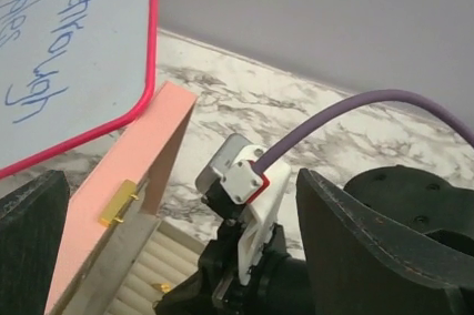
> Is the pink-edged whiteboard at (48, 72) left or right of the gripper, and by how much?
My estimate is 0.127 metres to the left.
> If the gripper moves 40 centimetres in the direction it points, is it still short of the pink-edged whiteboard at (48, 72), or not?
nope
